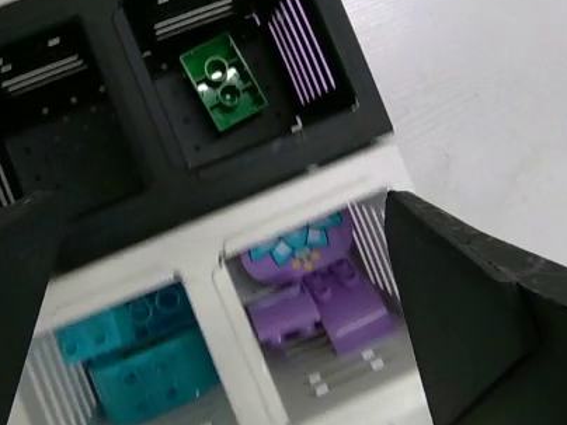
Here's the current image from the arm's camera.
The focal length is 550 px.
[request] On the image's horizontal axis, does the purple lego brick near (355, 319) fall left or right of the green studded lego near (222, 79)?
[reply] right
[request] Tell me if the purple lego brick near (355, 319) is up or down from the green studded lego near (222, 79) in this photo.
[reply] down
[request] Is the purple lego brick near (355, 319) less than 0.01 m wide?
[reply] no
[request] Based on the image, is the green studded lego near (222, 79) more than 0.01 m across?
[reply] yes
